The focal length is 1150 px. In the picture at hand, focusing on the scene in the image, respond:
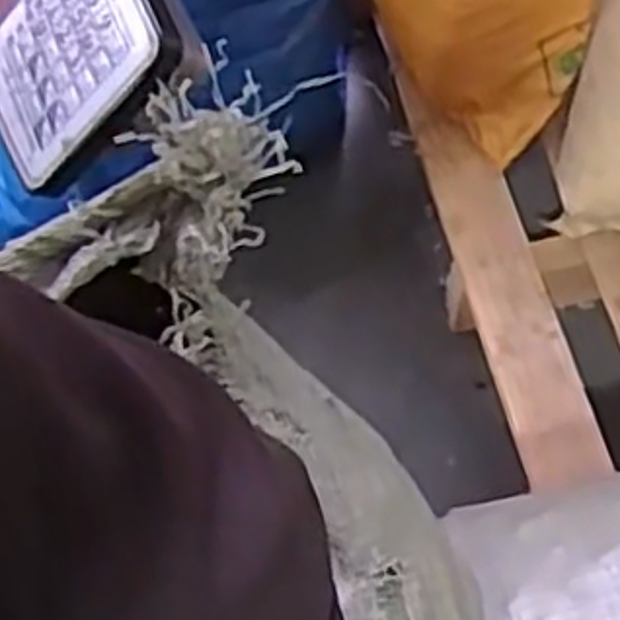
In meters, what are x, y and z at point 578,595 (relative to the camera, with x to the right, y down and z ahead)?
(0.183, 0.196, 0.799)

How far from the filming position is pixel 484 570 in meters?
0.843

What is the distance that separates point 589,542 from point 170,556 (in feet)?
2.065

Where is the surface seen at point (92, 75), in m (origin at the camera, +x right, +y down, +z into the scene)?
(-0.141, -0.153, 0.740)

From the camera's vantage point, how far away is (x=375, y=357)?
1.413 m

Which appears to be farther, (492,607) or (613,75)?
(613,75)

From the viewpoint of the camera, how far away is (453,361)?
4.555 ft

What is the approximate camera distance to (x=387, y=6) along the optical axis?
1.300 meters

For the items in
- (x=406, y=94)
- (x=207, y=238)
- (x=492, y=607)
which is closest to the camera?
(x=207, y=238)

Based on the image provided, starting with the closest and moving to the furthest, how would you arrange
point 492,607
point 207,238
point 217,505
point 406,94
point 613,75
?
point 217,505 < point 207,238 < point 492,607 < point 613,75 < point 406,94

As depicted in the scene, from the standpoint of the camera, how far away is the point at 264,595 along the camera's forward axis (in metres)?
0.282

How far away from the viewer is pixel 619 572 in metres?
0.801

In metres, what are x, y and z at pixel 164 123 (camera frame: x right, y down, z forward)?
(-0.060, -0.077, 0.471)

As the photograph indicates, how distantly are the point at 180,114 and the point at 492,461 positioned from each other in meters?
0.895

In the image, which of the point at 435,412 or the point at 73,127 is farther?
the point at 435,412

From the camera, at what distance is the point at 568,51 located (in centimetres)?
129.5

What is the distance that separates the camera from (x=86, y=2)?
29.52 inches

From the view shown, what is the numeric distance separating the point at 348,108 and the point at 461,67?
26.0 cm

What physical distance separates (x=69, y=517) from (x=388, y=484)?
279 mm

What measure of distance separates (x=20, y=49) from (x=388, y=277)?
74.6cm

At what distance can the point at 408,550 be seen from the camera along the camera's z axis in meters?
0.476

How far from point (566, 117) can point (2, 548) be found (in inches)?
46.12
